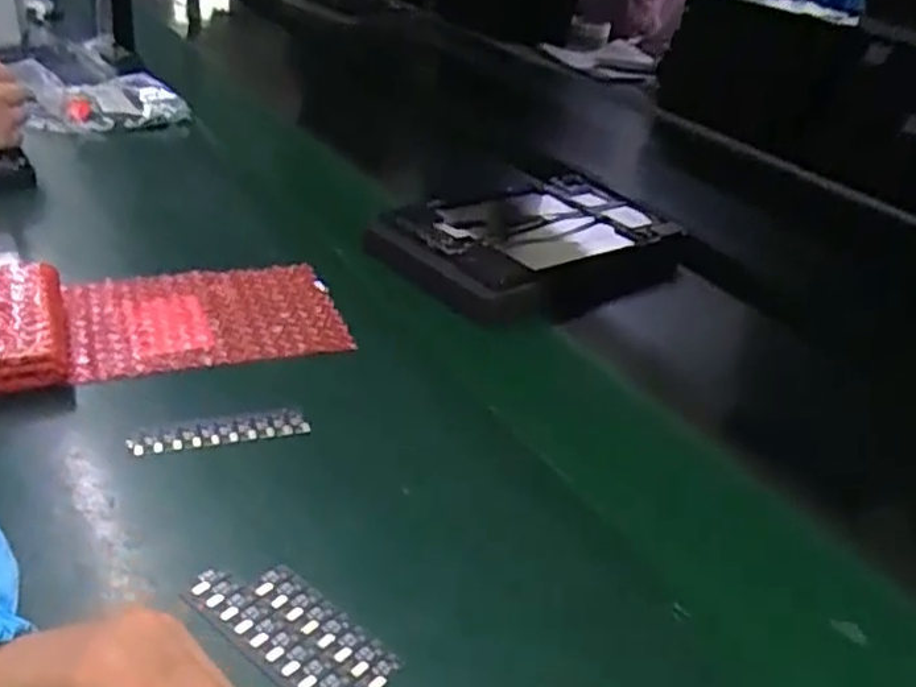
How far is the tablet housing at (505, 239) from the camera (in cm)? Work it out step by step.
Endpoints: (404, 277), (676, 225)
Actual span ≈ 24.9 cm
Apparent span = √((676 - 404)² + (277 - 225)²) = 277 px
Focal length ≈ 830 px
Distance from the camera = focal length × actual span / apparent span = 830 × 24.9 / 277 = 74.6 cm
